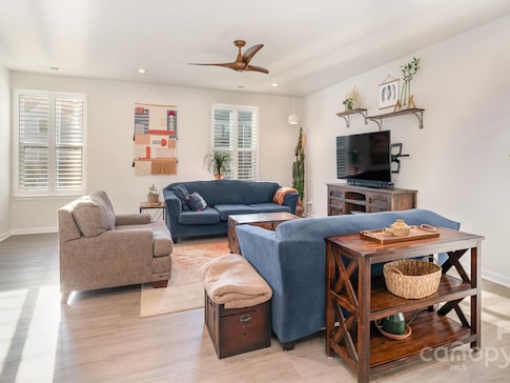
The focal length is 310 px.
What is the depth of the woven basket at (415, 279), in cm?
192.7
